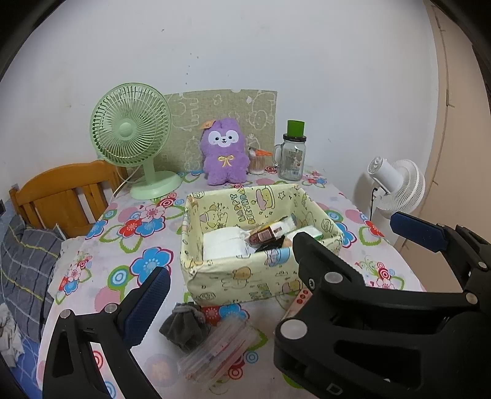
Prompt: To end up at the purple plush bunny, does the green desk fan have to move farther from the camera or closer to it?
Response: Farther.

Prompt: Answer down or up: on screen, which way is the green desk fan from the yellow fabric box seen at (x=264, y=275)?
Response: Up.

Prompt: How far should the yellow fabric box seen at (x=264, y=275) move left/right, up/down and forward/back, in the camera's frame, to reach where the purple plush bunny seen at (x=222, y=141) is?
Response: Left: 0.09 m, up: 0.28 m, forward: 0.32 m.

